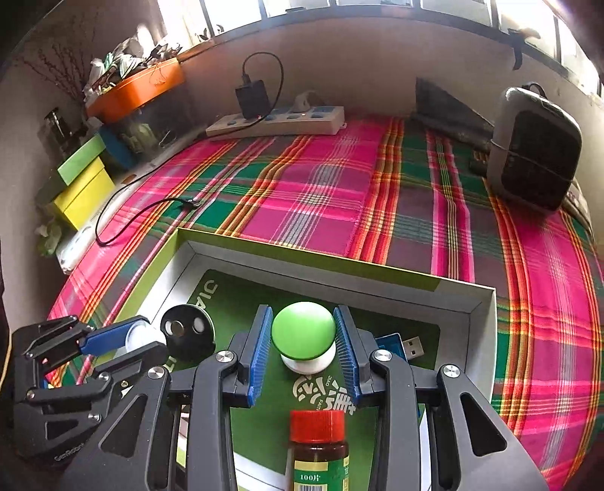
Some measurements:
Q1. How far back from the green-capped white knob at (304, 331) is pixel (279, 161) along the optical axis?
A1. Approximately 16.8 centimetres

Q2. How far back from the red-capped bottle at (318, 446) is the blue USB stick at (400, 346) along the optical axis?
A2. Approximately 3.6 centimetres

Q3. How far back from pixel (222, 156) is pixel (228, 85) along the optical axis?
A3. Approximately 6.6 centimetres

